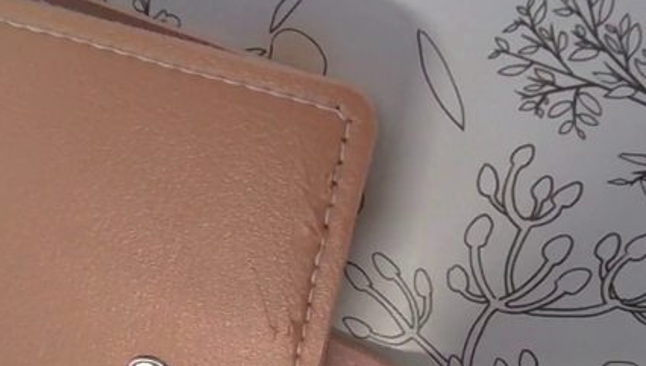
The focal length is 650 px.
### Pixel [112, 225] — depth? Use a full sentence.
In this image, the depth of pixel [112, 225] is roughly 0.098m.

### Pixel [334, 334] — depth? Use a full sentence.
In this image, the depth of pixel [334, 334] is roughly 0.108m.

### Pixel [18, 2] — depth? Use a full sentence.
In this image, the depth of pixel [18, 2] is roughly 0.094m.

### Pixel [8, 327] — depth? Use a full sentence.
In this image, the depth of pixel [8, 327] is roughly 0.113m.

